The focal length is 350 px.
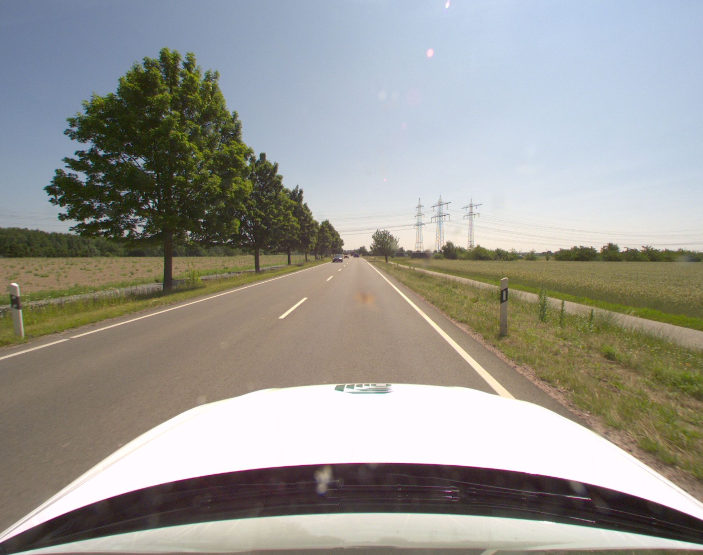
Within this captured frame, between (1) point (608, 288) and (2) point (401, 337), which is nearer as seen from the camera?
(2) point (401, 337)

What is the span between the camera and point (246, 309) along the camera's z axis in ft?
33.0

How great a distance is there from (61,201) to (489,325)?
16.9m

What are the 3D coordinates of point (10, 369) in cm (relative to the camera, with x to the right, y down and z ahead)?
(-466, 123, 497)

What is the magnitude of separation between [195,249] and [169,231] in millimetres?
1841

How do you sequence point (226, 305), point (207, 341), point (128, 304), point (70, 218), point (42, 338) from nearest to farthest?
point (207, 341)
point (42, 338)
point (226, 305)
point (128, 304)
point (70, 218)

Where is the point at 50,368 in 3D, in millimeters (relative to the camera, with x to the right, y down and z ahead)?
(-4113, 1217, 4953)

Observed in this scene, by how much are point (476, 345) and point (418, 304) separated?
4.45m

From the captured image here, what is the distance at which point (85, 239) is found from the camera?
52.6 feet

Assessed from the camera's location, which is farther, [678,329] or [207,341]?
[678,329]

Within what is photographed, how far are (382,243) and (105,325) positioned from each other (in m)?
63.0

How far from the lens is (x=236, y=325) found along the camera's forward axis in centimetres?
780

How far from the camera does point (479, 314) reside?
871 centimetres

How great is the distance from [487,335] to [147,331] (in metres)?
6.71

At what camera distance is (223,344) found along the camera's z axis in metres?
6.06

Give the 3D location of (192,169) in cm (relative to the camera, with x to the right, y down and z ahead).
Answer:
(-661, -443, 1430)

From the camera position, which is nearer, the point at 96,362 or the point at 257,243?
the point at 96,362

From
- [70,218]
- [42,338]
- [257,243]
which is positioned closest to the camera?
[42,338]

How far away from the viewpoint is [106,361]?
209 inches

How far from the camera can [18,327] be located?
331 inches

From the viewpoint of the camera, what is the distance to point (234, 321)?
8.16 metres

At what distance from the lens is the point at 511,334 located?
653 centimetres

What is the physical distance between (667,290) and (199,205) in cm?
2040
